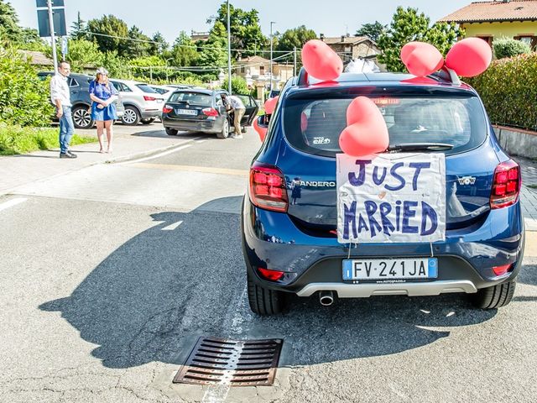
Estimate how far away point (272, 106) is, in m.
7.55
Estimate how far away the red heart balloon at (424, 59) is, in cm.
406.2
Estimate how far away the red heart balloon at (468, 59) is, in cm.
427.0
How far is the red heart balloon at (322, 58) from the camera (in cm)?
404.7
